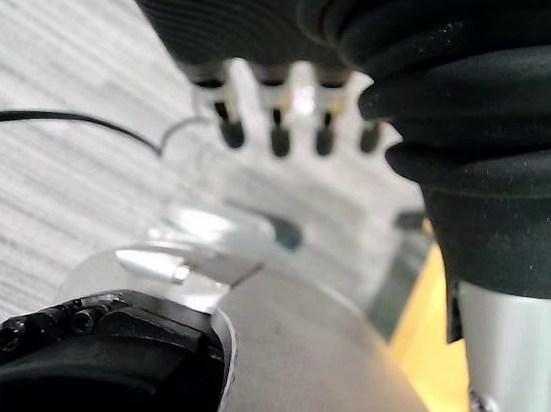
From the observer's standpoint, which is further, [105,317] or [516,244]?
[105,317]

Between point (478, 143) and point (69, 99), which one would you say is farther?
point (69, 99)

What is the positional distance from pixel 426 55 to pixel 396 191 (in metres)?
0.609

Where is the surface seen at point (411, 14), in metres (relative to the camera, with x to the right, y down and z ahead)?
(0.028, -0.039, 0.059)

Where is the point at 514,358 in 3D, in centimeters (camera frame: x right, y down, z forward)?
(6.6, 4.2, 7.6)

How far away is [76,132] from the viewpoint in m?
0.502

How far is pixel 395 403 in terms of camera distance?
0.300 ft

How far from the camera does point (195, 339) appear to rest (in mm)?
109

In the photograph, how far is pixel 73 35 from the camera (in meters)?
0.509

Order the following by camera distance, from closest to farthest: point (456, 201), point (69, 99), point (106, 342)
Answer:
point (456, 201)
point (106, 342)
point (69, 99)

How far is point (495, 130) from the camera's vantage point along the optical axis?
0.056 meters

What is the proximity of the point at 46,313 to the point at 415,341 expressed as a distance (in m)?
0.453

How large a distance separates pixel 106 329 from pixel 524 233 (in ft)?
0.427

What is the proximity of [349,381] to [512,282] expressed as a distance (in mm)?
53

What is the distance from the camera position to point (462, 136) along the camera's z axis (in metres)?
0.062

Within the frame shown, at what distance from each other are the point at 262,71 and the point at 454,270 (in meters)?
0.119

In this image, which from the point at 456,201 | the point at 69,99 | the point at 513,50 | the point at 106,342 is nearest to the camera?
the point at 513,50

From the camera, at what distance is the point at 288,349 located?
3.52 inches

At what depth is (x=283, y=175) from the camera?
1.855 feet

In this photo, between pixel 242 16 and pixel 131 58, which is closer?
pixel 242 16

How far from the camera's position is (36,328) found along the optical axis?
10.1 cm

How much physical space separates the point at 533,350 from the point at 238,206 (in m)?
0.491

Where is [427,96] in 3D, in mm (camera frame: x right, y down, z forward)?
(33, -23, 62)
